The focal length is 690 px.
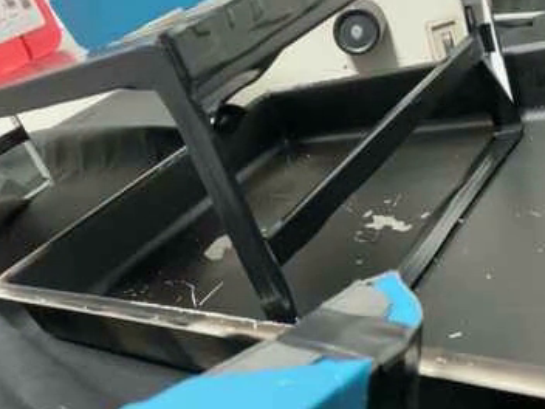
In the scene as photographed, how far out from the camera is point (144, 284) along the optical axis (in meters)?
0.43

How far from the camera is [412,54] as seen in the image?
0.55 metres

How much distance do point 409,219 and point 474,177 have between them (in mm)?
44

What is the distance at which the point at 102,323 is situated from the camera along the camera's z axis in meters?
0.34

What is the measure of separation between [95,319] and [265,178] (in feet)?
0.68

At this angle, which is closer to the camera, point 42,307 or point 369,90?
point 42,307

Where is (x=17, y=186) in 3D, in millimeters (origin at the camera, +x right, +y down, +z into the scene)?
(-275, -19, 762)

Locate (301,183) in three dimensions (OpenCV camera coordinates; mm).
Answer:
(20, -15, 478)

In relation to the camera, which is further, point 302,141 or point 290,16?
point 302,141

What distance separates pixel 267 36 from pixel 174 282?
0.711 feet

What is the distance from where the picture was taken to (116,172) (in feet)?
2.28

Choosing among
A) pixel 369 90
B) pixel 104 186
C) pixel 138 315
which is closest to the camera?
pixel 138 315

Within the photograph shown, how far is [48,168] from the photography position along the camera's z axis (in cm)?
81.5

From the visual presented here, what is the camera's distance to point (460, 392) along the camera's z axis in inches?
7.79

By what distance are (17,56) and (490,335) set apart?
24.5 centimetres

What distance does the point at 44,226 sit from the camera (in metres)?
0.63

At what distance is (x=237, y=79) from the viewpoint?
238 mm

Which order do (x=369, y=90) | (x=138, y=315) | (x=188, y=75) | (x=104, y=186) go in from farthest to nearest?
(x=104, y=186)
(x=369, y=90)
(x=138, y=315)
(x=188, y=75)

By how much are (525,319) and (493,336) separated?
0.047ft

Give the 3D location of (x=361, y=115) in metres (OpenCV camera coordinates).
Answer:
(0.066, -0.066, 0.510)

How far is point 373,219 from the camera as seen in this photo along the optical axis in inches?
15.46

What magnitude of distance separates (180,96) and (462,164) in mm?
241
